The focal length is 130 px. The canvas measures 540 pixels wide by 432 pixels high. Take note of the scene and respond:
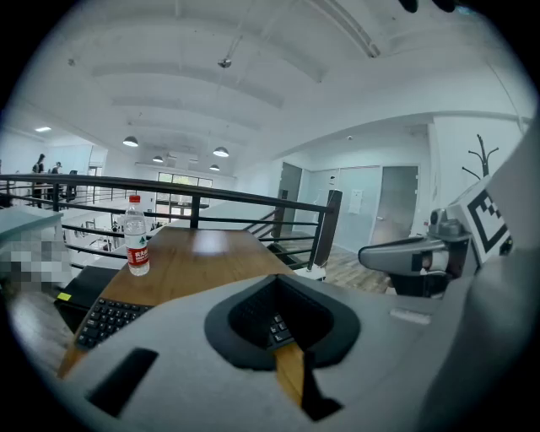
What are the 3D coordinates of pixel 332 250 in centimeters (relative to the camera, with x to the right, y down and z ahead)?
(153.7, 90.4, 306.5)

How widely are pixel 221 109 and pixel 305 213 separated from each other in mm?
4271

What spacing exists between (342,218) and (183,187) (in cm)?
371.6

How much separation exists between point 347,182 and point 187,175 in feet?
23.132

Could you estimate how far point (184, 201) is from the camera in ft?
20.006

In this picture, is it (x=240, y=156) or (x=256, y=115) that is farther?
(x=240, y=156)

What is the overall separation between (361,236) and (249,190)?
4091 mm

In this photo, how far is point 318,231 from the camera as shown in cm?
158.9

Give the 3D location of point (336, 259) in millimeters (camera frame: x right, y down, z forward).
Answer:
(1328, 936, 2462)

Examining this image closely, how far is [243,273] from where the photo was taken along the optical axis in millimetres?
409

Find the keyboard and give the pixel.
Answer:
(105, 319)

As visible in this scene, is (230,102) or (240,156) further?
(240,156)

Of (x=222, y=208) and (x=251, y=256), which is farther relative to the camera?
(x=222, y=208)

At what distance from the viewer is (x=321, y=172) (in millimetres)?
4090

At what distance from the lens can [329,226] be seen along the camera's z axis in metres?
1.710

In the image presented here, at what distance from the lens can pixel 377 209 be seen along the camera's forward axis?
102.61 inches

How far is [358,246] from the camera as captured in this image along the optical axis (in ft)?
9.679

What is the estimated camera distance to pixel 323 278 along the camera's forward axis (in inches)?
63.04
